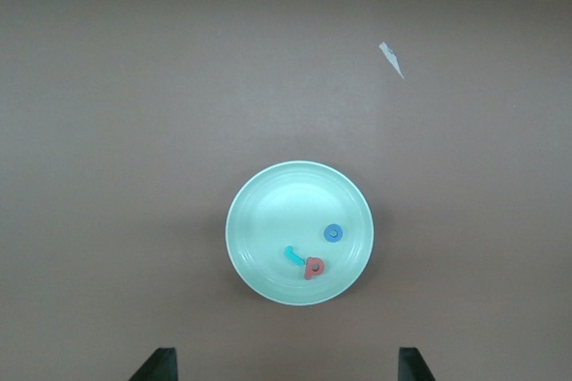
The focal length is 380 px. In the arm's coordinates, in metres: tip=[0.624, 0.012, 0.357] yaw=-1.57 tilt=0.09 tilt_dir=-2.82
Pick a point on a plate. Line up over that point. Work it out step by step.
Plate: at (300, 228)
Going straight down, the gripper lands at: (297, 212)
Gap right in the picture ≈ 0.003 m
Gap up in the picture ≈ -0.022 m
Picture right, in the arm's axes = (cos(yaw), sin(yaw)) = (cos(-1.57), sin(-1.57)) = (0.001, -1.000)
Picture up, in the arm's axes = (-sin(yaw), cos(yaw)) = (1.000, 0.001)
Move = gap right * picture right + gap up * picture up = 0.003 * (0.001, -1.000) + (-0.022) * (1.000, 0.001) = (-0.022, -0.003) m
New position = tip + move = (0.624, 0.012) + (-0.022, -0.003) = (0.602, 0.009) m
Distance to move = sqrt((-0.022)^2 + (-0.003)^2) = 0.022 m
Lined up before the move (within 0.02 m)? 0.022 >= 0.02, so no
